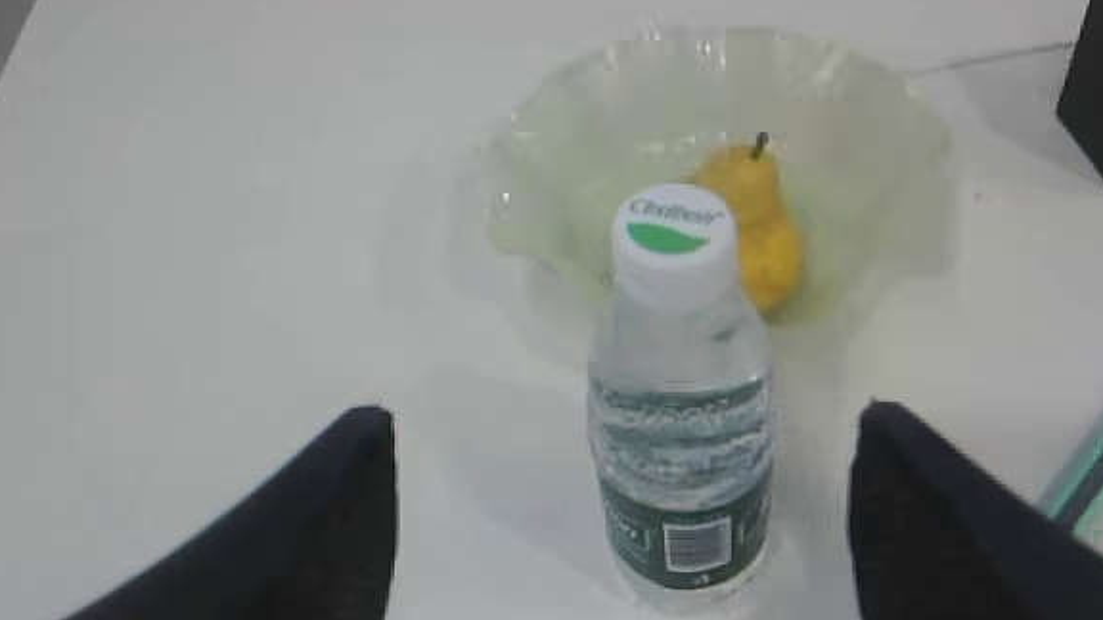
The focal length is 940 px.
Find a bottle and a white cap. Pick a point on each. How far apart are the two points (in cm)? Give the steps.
Bottle: at (676, 402), depth ≈ 25.9 cm
White cap: at (673, 230), depth ≈ 23.5 cm
Gap in the image plane ≈ 4.8 cm
Depth gap = 25.9 - 23.5 = 2.4 cm
Straight-line distance = sqrt(gap in the image plane^2 + depth gap^2) = sqrt(4.8^2 + 2.4^2) = 5.4 cm
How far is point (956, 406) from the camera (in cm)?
39.7
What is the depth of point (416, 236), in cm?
50.0
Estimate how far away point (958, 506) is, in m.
0.091
